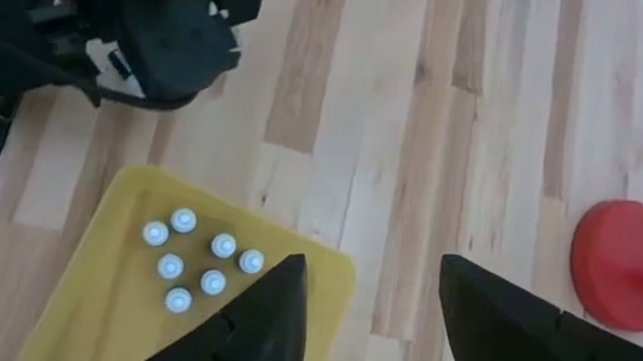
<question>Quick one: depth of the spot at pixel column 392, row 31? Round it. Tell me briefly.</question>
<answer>About 0.46 m.</answer>
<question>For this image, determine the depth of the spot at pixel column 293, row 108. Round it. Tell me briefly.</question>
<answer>0.42 m.</answer>
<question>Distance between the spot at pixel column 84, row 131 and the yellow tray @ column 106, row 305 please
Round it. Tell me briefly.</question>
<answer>approx 0.14 m</answer>
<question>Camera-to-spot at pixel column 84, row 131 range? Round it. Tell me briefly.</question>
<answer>About 0.36 m from the camera.</answer>
